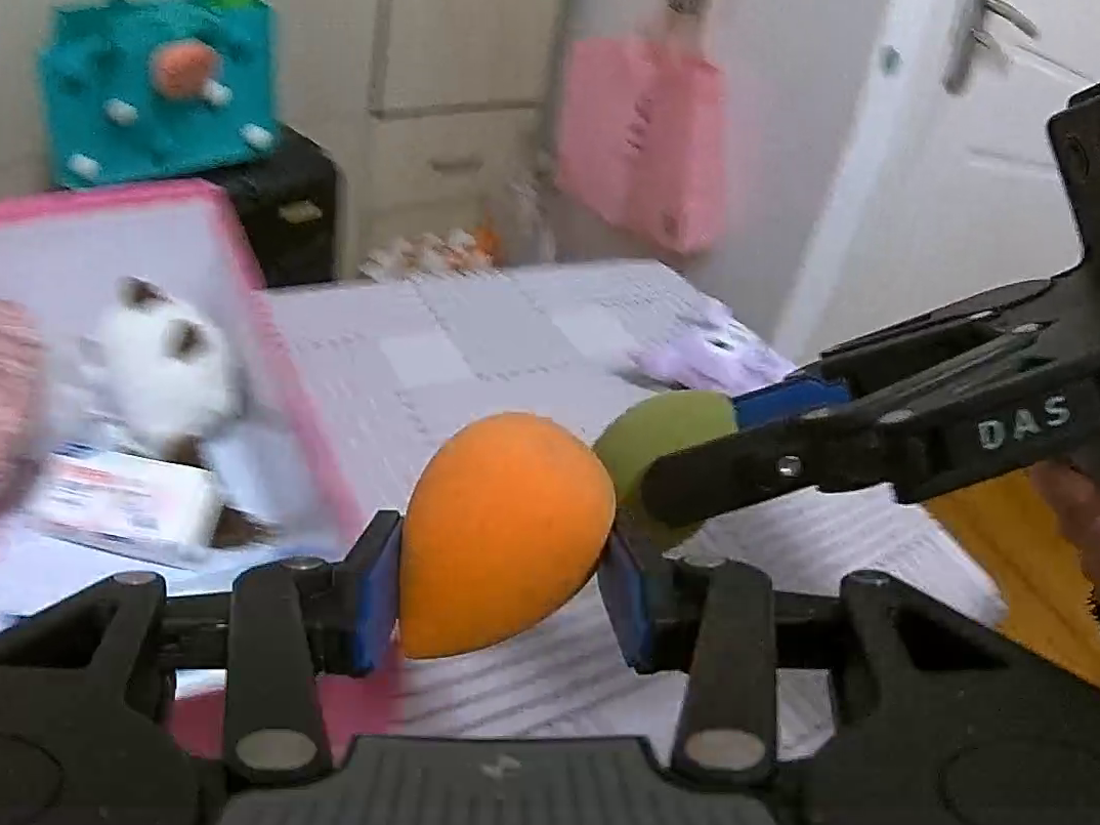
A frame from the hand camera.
Question: In a Cartesian frame with y pointing up over the image, would subtracting the y of the orange egg-shaped soft toy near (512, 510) from the y of the white plush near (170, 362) give a negative or positive number?
Answer: Positive.

Question: Would the orange egg-shaped soft toy need a longer hook than the white plush to pull it in to the camera?
Answer: No.

Question: For a time-of-flight sensor at the lens, would the orange egg-shaped soft toy or the white plush return its echo later? Answer the white plush or the orange egg-shaped soft toy.
Answer: The white plush.

Question: Tracing a straight line with your finger from the green ball toward the white plush, do you move left or right?
Answer: Left.

Question: Between the claim that the white plush is further left than the green ball and the claim that the green ball is further left than the white plush, which is correct, the second claim or the first claim?
Answer: The first claim.

Question: Were the pink box near (74, 237) exchanged with an item placed at the very middle of the picture, in which direction, right or left, would the pink box near (74, 237) be carried?
Answer: Right.

